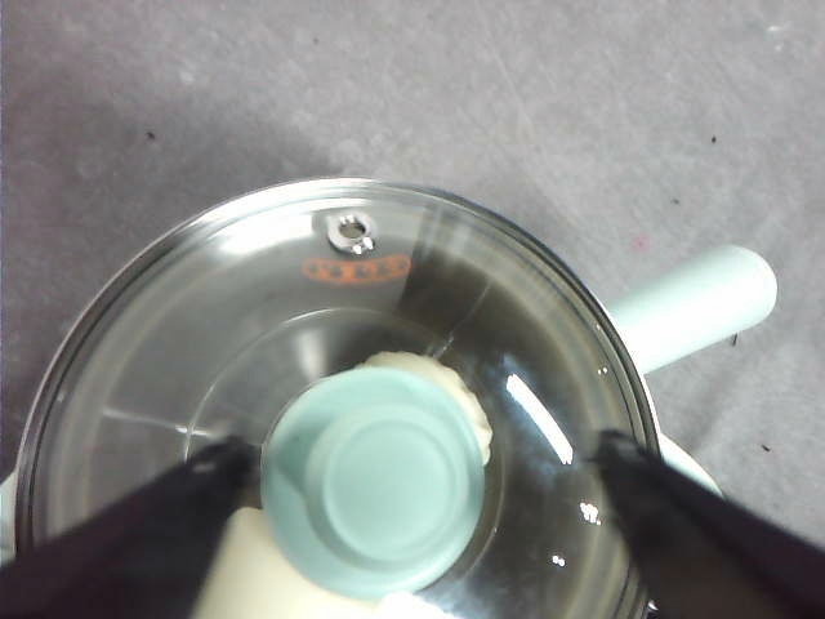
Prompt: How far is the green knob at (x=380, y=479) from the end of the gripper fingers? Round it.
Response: Around 2 centimeters

